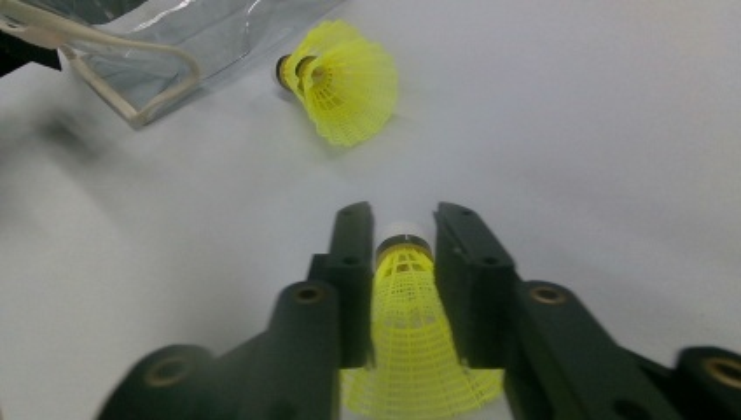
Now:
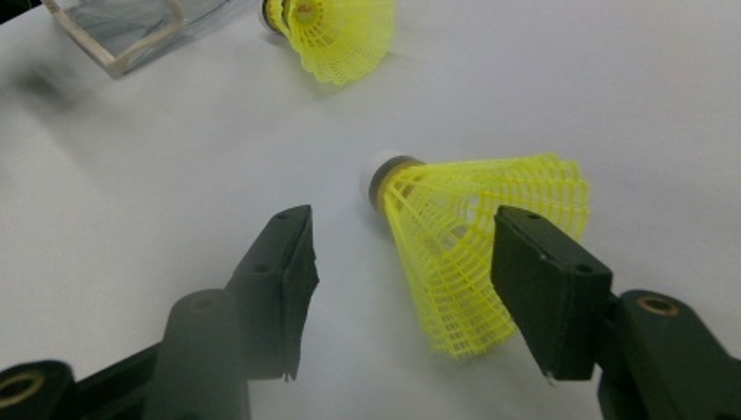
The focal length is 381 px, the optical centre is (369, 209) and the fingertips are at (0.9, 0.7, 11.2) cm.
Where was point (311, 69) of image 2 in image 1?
[325, 133]
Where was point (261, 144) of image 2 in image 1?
[278, 200]
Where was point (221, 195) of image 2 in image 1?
[242, 247]
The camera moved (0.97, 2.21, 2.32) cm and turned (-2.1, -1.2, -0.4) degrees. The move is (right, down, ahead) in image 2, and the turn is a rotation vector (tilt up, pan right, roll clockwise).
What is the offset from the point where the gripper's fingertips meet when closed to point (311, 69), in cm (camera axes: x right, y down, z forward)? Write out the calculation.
Match in image 1: (325, 133)
Lens distortion: small
With the camera's turn undone = (325, 133) rotated by (2.1, 1.2, 0.4) degrees = (333, 118)
Shift in y = 118 − 69 = 49 px
Pixels from centre = 118 − 209 = -91 px
Depth = (focal length × move down − pixels from centre × move ahead) / shift = (381 × 2.21 − (-91) × 2.32) / 49 = (842.01 − (-211.12)) / 49 = 1053.13 / 49 = 21.5 cm
Right of the camera = (x − centre x) × depth / focal length = (311 − 369) × 21.5 / 381 = -3.3 cm
Down from the camera = (y − centre y) × depth / focal length = (69 − 209) × 21.5 / 381 = -7.9 cm
From the fingertips = (right, down, depth) − fingertips = (-3.3, -7.9, 21.5) − (0.9, 0.7, 11.2) = (-4.2, -8.6, 10.3) cm
Between the fingers? no
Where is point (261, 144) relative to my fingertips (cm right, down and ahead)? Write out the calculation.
Match in image 1: (278, 200)
Lens distortion: small
With the camera's turn undone = (278, 200) rotated by (2.1, 1.2, 0.4) degrees = (286, 185)
Shift in y = 185 − 144 = 41 px
Pixels from centre = 185 − 209 = -24 px
Depth = (focal length × move down − pixels from centre × move ahead) / shift = (381 × 2.21 − (-24) × 2.32) / 41 = (842.01 − (-55.68)) / 41 = 897.69 / 41 = 21.9 cm
Right of the camera = (x − centre x) × depth / focal length = (261 − 369) × 21.9 / 381 = -6.2 cm
Down from the camera = (y − centre y) × depth / focal length = (144 − 209) × 21.9 / 381 = -3.7 cm
From the fingertips = (right, down, depth) − fingertips = (-6.2, -3.7, 21.9) − (0.9, 0.7, 11.2) = (-7.1, -4.4, 10.7) cm
Between the fingers? no
